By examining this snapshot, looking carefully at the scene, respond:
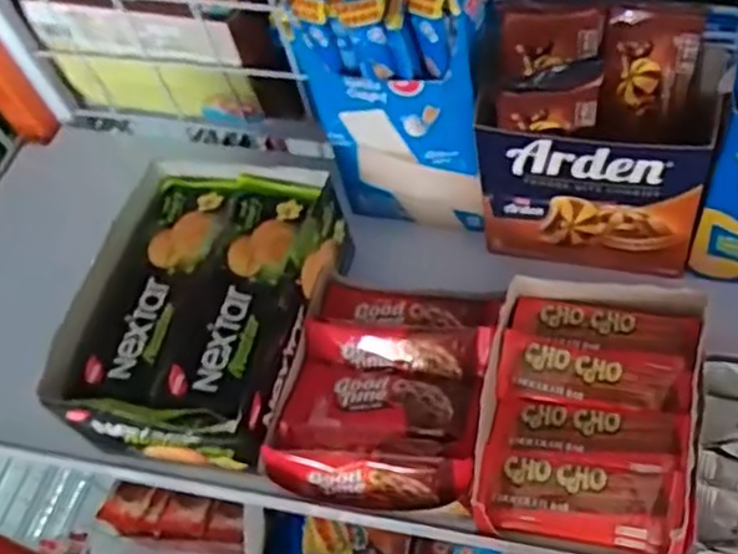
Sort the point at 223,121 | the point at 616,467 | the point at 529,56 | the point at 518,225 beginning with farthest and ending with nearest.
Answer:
the point at 223,121, the point at 518,225, the point at 529,56, the point at 616,467

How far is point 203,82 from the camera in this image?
0.66m

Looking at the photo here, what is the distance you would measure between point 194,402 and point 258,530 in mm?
314

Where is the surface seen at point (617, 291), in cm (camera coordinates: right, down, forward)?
(16.1, 0.9, 48.0)

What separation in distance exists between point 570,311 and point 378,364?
12.6 cm

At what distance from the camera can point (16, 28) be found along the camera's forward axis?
0.67 meters

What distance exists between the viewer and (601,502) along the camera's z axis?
0.42 m

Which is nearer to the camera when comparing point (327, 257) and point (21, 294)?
point (327, 257)

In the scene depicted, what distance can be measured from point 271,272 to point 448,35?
18.3 cm

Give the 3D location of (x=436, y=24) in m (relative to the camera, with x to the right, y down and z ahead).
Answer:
(0.041, -0.140, 0.447)

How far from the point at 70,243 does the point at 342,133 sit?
31.4 centimetres

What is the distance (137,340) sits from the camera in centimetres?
50.9

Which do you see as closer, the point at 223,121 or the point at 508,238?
the point at 508,238

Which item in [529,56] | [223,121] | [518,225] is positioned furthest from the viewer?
[223,121]

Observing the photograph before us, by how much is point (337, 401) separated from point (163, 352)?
111mm

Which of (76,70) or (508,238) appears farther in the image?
(76,70)

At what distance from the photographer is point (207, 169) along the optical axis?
0.79 metres

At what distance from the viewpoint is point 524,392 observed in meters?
0.47

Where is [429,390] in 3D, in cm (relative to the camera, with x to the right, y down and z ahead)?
(3.9, 7.0, 47.2)

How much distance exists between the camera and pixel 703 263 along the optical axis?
1.679 ft

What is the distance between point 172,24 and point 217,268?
0.668 feet

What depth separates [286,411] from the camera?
0.49 meters

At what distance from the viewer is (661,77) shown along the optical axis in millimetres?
468
